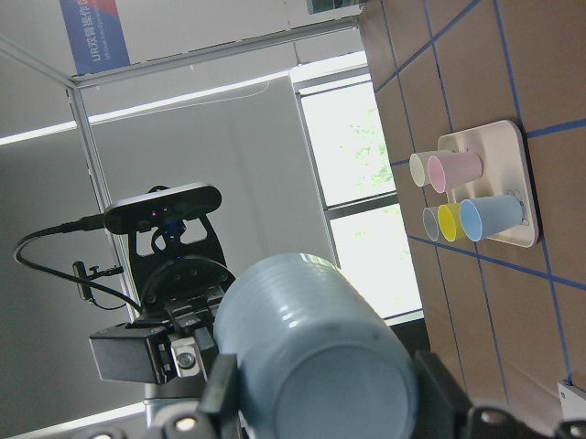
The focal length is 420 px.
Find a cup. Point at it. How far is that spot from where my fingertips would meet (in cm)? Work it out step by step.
Where the fingertips would meet: at (327, 375), depth ≈ 16.0 cm
Cup: at (487, 215), depth ≈ 70.9 cm
Forward = object depth - fingertip depth = 70.9 - 16.0 = 54.9 cm
Right of the fingertips ≈ 30.6 cm
Down from the fingertips ≈ -6.2 cm
Distance = √(forward² + right² + down²) = √(54.9² + 30.6² + (-6.2)²) = 63.2 cm
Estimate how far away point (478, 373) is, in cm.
110.7
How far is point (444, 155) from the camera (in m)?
0.824
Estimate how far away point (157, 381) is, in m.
0.222
